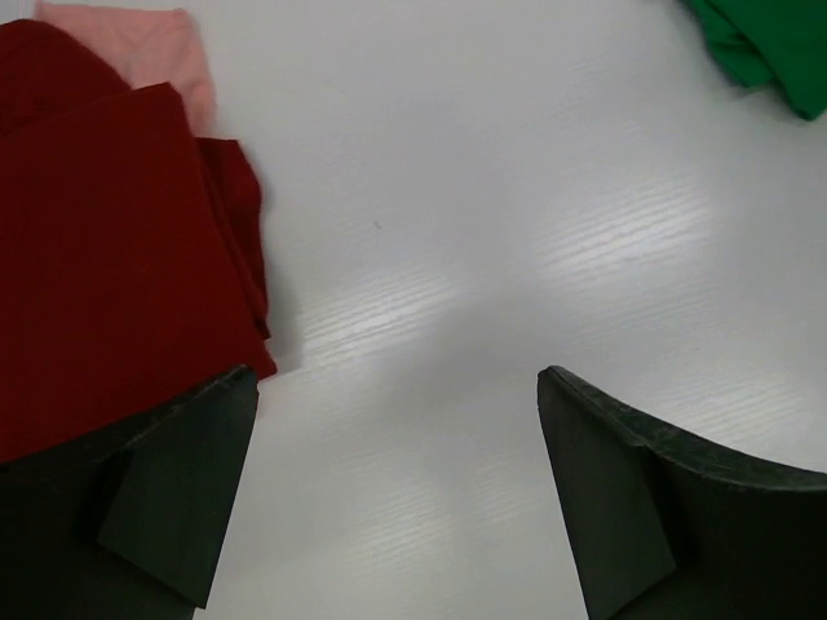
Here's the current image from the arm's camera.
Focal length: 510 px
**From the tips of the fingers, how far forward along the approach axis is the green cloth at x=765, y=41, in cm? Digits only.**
23.2

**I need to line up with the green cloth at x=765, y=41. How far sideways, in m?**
right: 0.214

